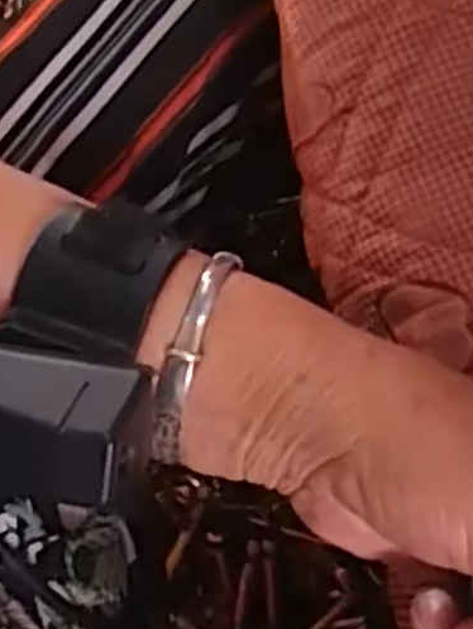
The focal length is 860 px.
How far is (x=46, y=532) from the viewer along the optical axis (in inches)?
13.28

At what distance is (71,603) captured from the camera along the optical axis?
0.333 m

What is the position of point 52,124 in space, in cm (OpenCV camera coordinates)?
(-7.6, -8.0, 36.6)

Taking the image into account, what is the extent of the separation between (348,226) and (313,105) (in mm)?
49

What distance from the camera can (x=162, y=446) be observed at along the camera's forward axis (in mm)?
244

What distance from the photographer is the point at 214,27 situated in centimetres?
37.0

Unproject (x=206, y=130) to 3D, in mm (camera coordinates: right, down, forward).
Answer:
(-13, -84, 388)

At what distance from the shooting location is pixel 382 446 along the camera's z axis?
21.7 cm

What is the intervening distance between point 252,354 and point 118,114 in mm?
180

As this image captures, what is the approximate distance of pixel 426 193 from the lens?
29.1 centimetres

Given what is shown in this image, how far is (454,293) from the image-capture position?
0.285m

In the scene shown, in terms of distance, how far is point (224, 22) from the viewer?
1.213 ft

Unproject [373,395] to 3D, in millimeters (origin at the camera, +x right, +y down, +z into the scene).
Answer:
(35, 20, 221)

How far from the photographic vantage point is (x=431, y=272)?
288 millimetres

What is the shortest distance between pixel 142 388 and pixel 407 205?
13.2cm
